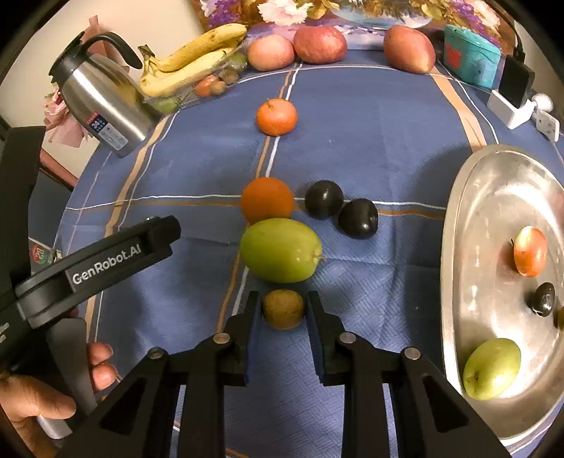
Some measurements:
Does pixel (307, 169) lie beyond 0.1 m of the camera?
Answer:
Yes.
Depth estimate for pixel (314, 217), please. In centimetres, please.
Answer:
Approx. 14.3 cm.
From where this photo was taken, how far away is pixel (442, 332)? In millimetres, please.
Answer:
Approx. 76 mm.
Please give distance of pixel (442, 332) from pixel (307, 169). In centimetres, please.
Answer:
Approx. 14.8 cm.
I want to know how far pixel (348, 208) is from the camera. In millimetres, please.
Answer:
Approx. 128 mm.
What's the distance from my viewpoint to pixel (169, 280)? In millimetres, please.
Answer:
Approx. 170 mm.
